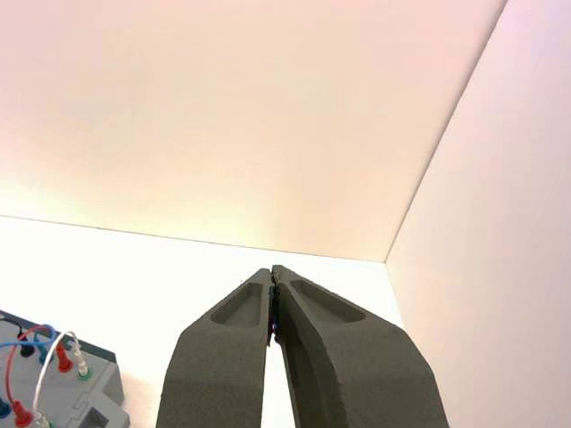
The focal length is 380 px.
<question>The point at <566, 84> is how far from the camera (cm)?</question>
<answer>About 36.1 cm.</answer>
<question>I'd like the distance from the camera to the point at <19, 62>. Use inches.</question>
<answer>About 19.0 in.</answer>
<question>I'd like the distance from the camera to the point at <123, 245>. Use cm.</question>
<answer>About 63.1 cm.</answer>
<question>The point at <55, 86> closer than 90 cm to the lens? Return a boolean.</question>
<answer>True</answer>
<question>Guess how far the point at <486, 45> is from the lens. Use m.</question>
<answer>About 0.483 m.</answer>
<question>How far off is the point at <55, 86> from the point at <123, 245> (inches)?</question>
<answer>About 10.7 in.</answer>
